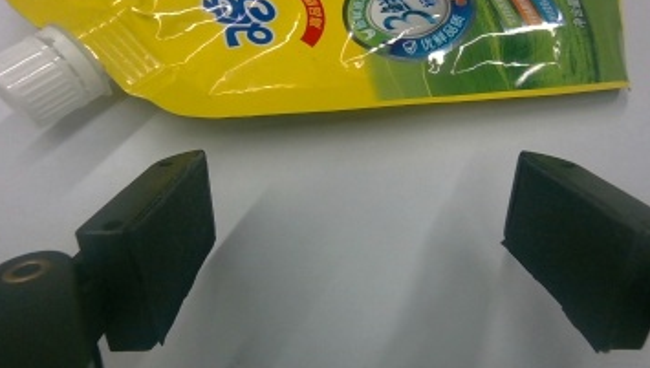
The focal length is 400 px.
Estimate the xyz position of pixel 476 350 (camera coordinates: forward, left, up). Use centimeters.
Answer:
(9.7, -3.8, -4.2)

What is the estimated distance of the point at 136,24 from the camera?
118 mm

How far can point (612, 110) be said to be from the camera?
13.7 cm

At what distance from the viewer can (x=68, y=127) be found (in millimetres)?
123

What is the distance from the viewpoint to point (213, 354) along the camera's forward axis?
0.094 metres

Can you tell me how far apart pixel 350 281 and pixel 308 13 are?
8.6 cm

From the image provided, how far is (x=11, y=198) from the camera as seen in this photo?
0.111m

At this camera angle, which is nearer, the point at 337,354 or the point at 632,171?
the point at 337,354

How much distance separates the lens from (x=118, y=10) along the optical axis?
11.9 cm

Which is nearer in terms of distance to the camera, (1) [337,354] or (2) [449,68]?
(1) [337,354]

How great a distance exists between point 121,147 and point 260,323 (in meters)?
0.068

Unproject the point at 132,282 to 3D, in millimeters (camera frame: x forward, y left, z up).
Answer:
(69, 33, -17)

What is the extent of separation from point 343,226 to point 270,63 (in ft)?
0.177

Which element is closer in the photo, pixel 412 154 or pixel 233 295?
pixel 233 295

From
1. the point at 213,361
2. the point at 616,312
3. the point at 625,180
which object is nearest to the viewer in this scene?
the point at 616,312

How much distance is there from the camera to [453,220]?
0.113 m

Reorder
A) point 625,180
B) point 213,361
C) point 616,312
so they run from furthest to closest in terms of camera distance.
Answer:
point 625,180
point 213,361
point 616,312

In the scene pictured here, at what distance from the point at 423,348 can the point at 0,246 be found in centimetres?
11.2

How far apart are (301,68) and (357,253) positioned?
0.190 feet

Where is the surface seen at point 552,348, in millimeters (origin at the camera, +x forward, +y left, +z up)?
(98, -58, -42)

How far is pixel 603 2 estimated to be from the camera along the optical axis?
0.136 m

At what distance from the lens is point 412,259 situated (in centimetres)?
10.7

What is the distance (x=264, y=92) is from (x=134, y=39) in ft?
0.132
